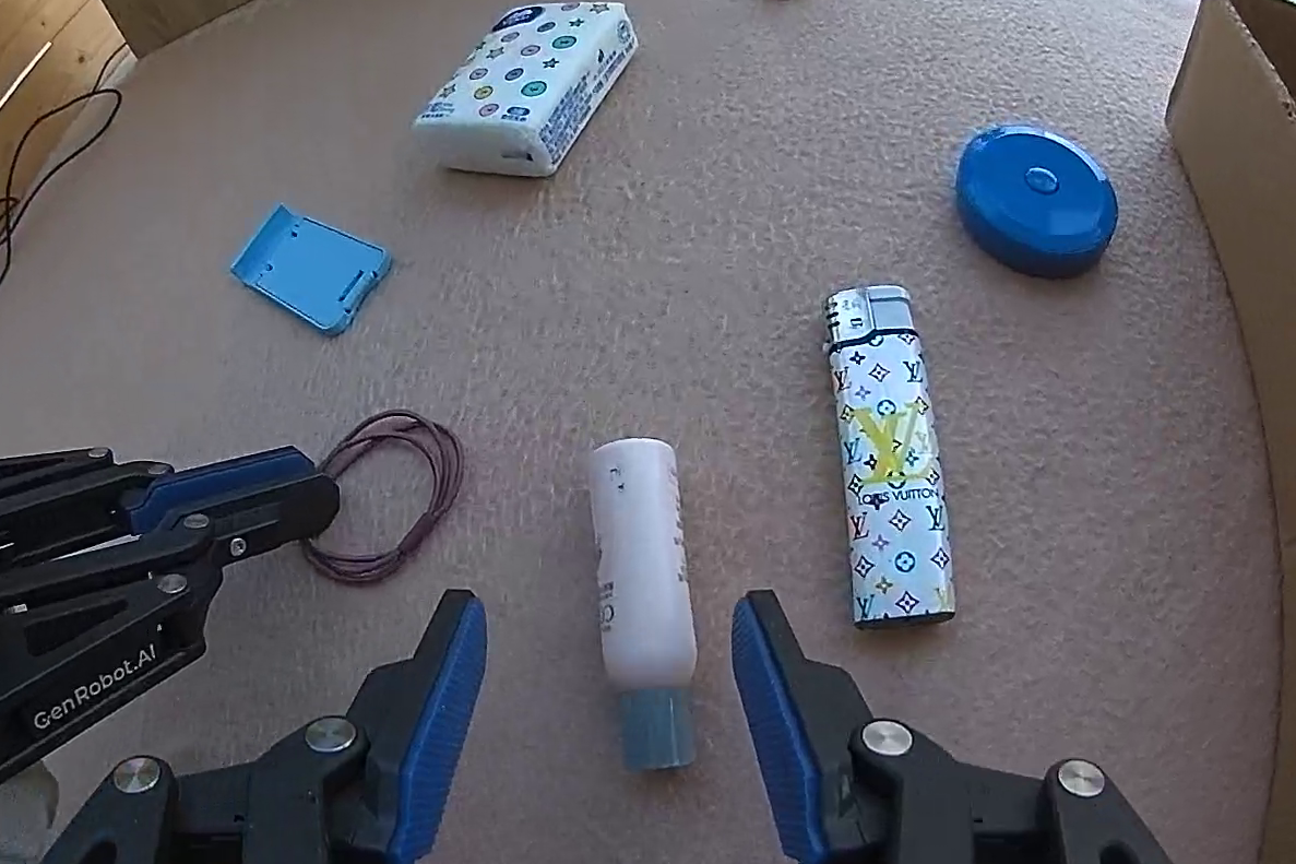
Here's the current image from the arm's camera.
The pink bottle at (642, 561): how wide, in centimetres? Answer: 2.0 centimetres
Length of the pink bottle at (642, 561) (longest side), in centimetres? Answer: 7.2 centimetres
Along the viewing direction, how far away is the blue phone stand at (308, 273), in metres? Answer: 0.231 metres
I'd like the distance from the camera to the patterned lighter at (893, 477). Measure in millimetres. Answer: 138 millimetres
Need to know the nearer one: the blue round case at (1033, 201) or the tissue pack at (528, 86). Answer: the blue round case
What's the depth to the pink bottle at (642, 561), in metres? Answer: 0.140 metres
